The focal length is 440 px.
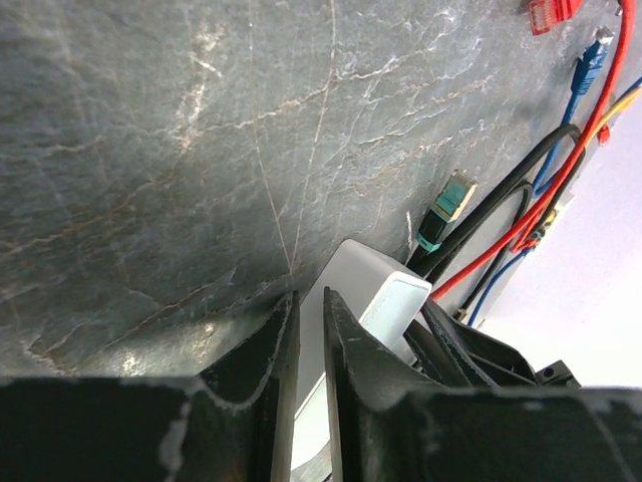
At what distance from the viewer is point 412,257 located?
9.11 inches

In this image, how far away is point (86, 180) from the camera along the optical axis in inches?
2.72

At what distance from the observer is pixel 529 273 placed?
0.91 m

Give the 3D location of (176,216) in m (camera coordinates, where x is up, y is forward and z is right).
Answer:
(0.005, 0.088, -0.030)

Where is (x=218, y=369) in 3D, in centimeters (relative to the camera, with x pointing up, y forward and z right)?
(-2.4, 8.0, -1.9)

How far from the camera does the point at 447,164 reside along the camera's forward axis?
199mm

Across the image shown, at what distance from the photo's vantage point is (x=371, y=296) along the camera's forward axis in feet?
0.49

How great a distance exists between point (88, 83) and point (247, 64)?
0.03 m

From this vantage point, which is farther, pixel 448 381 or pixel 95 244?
pixel 448 381

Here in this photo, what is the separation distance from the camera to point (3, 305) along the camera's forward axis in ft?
0.23

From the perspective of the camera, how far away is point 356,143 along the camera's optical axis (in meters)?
0.13

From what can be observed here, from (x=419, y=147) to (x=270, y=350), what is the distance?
4.16 inches

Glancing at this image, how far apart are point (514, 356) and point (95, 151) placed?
0.818 feet

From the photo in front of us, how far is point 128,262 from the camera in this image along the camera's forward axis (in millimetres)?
85

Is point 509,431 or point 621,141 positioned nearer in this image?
point 509,431

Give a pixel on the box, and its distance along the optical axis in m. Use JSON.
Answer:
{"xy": [365, 281], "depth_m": 0.150}

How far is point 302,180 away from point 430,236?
12.0 centimetres

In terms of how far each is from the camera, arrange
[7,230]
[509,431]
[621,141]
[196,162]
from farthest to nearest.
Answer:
[621,141], [196,162], [7,230], [509,431]
